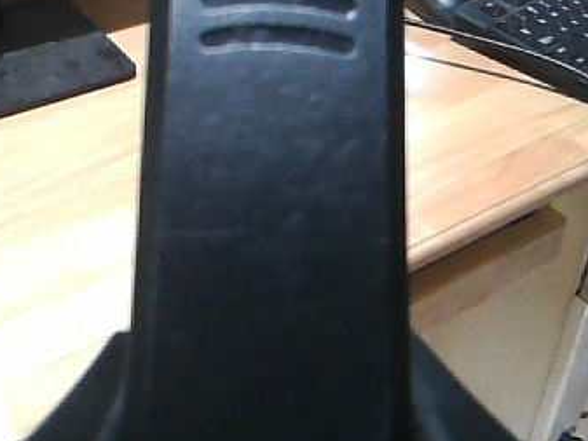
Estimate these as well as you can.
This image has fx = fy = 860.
- pixel [477, 232] or pixel [393, 142] in front: pixel [393, 142]
- pixel [468, 379] compared to pixel [136, 159], nearer: pixel [136, 159]
- Euclidean distance pixel [477, 232] to pixel [468, 379] (millimetres): 260
- estimated 3D distance, pixel [136, 159] to pixel [7, 316] (millimetres): 171
- depth to pixel [217, 375] (millimetres): 95
- pixel [393, 142] to pixel [403, 53] dist (millimetres): 13
- pixel [7, 316] range from camera (millimetres): 509
